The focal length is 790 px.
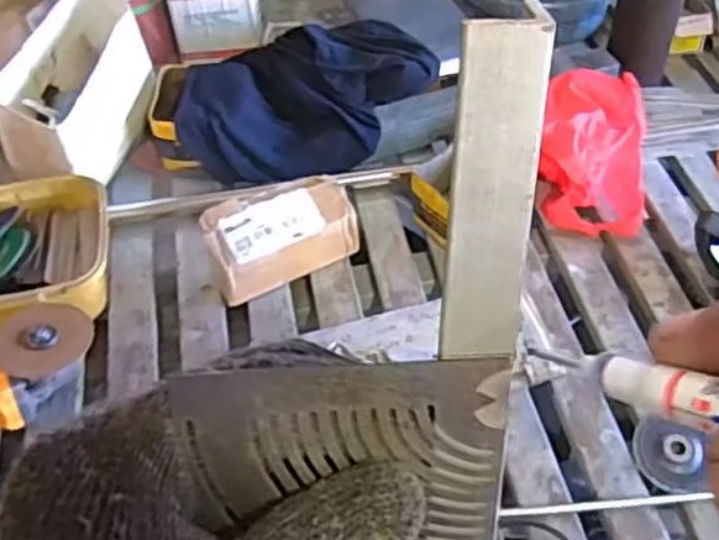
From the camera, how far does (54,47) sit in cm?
103.4

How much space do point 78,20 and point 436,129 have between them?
485 mm

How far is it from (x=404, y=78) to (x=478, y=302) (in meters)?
0.856

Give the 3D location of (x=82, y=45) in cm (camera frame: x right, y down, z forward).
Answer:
(-36.0, -30.0, 106.8)

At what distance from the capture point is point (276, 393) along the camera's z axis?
20.6 cm

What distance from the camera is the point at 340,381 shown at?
20.4 centimetres

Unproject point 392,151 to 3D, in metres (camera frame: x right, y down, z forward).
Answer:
(0.047, -0.164, 1.067)

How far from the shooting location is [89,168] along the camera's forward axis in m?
1.010

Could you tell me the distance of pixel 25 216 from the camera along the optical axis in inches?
37.81

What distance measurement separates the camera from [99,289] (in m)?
0.926

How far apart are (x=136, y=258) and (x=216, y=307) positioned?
0.133m

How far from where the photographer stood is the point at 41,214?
3.186 feet

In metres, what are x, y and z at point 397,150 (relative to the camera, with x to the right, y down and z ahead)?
(0.053, -0.166, 1.068)

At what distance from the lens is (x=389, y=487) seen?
21.5 cm

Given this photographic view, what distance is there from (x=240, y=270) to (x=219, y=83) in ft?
0.869

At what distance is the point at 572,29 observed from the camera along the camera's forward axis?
1.172 meters
